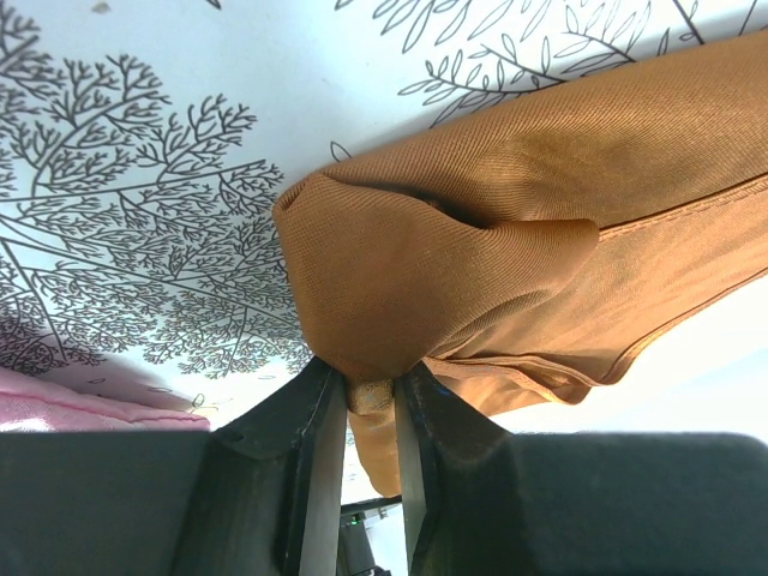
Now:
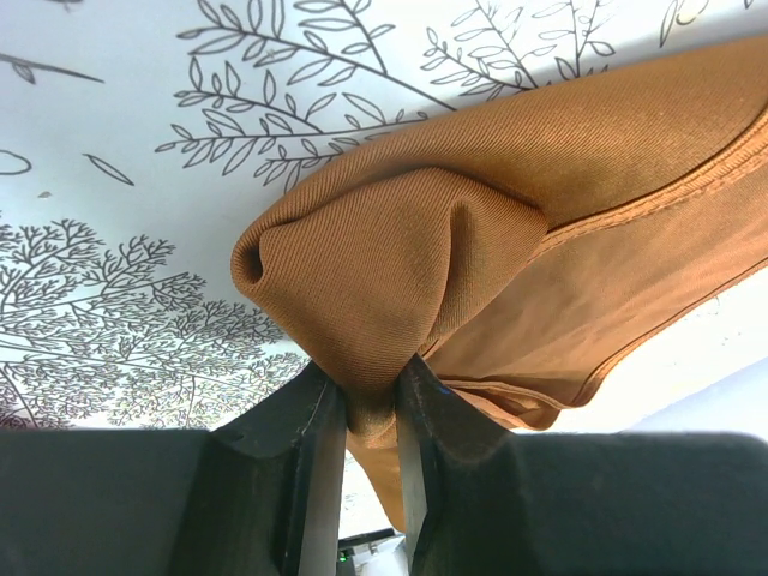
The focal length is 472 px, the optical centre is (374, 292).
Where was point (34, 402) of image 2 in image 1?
[64, 327]
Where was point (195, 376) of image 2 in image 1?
[248, 306]
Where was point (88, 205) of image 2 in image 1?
[157, 36]
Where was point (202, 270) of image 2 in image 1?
[282, 159]
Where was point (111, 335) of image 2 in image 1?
[161, 243]
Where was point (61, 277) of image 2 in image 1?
[111, 150]
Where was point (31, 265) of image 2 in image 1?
[75, 127]
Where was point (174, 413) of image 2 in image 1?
[218, 352]
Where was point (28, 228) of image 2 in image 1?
[74, 64]
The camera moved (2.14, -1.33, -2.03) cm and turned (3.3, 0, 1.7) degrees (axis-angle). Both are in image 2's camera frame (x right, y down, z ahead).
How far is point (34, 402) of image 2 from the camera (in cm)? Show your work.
In image 1: (64, 327)
Lens distortion: small
Without the rotation = (64, 327) rotated by (-3.3, 0, -1.7) degrees = (64, 364)
Parallax in y = 364 - 402 = -38 px
Pixels from centre = 364 - 292 = 72 px
Depth = (focal length * move down - pixels from centre * move ahead) / parallax = (472 * (-1.33) - 72 * (-2.03)) / (-38) = (-627.76 - (-146.16)) / (-38) = -481.6 / (-38) = 12.7 cm
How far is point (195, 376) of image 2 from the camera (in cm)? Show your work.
In image 1: (248, 306)
Lens distortion: small
Without the rotation = (248, 306) rotated by (-3.3, 0, -1.7) degrees = (248, 337)
Parallax in x = 248 - 195 = 53 px
Pixels from centre = 248 - 374 = -126 px
Depth = (focal length * move right - pixels from centre * move ahead) / parallax = (472 * 2.14 - (-126) * (-2.03)) / 53 = (1010.08 - 255.78) / 53 = 754.3 / 53 = 14.2 cm
